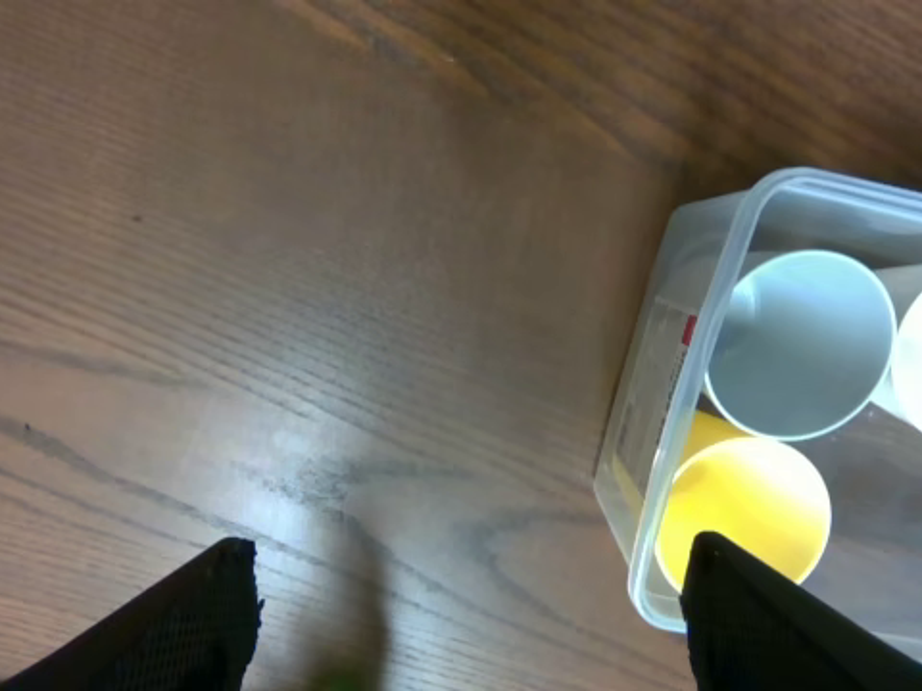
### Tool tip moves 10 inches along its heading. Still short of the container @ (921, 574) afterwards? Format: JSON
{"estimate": false}

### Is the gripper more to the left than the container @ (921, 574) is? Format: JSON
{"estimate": true}

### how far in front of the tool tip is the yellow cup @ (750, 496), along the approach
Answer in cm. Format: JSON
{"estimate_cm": 15.2}

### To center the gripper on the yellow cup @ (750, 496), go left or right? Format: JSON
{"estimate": "right"}

